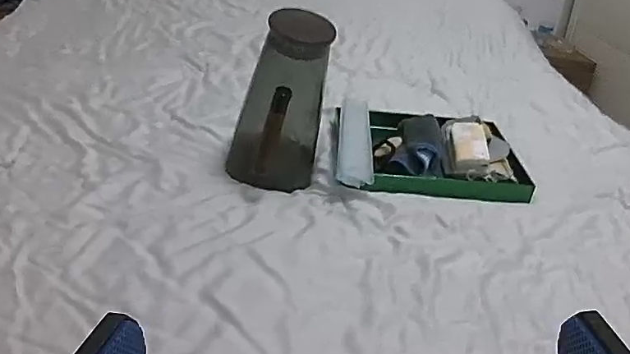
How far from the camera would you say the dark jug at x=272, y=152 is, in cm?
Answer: approx. 61.1 cm
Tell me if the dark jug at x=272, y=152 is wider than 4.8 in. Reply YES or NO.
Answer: NO
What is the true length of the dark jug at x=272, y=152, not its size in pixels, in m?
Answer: approx. 0.226 m
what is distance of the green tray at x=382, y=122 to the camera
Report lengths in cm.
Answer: approx. 83.5 cm
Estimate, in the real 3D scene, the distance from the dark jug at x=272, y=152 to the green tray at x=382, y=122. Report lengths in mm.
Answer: approx. 273 mm
